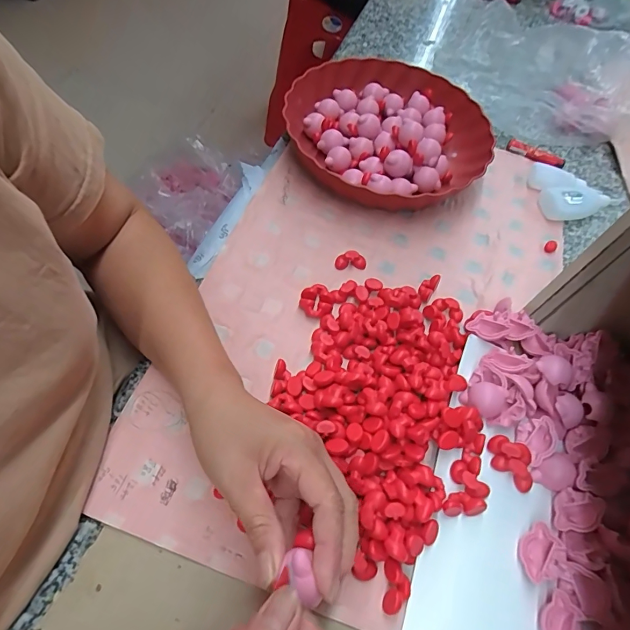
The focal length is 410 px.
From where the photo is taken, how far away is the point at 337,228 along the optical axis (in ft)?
1.483

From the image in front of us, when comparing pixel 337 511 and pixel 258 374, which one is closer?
pixel 337 511

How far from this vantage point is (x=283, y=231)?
43.5 cm

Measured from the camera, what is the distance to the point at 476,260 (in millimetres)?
446

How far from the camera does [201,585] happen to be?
0.276 metres

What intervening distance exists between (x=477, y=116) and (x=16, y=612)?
0.635m

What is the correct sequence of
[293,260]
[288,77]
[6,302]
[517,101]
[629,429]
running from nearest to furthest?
[6,302]
[629,429]
[293,260]
[517,101]
[288,77]

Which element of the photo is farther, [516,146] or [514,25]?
[514,25]

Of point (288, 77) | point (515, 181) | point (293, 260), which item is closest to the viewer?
point (293, 260)

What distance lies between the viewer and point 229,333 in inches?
14.74

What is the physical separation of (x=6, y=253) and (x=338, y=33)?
1.460 m

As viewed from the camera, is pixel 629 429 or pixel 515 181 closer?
pixel 629 429

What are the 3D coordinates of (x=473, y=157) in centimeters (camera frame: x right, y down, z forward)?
(19.4, -19.2, 49.7)

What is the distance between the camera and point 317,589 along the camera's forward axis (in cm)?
20.9

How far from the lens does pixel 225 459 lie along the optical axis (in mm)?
243

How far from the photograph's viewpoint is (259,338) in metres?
0.373

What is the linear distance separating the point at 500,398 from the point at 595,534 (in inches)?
4.33

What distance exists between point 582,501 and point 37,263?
1.292ft

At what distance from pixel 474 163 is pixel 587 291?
241 mm

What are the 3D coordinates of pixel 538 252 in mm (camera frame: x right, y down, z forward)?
(252, -71, 459)

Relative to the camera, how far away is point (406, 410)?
0.320 meters

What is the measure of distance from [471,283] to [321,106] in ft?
0.974

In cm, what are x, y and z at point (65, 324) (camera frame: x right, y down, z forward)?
(-14.5, 0.5, 23.7)
